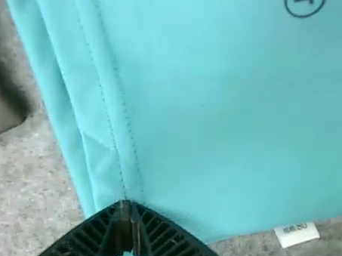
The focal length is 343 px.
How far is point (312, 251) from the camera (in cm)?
14.3
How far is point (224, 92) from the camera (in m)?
0.114
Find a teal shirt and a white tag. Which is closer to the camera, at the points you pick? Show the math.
Teal shirt: at (216, 105), depth ≈ 11.5 cm
White tag: at (295, 235), depth ≈ 14.1 cm
Depths: 11.5 < 14.1
Closer: teal shirt
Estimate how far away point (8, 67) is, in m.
0.125
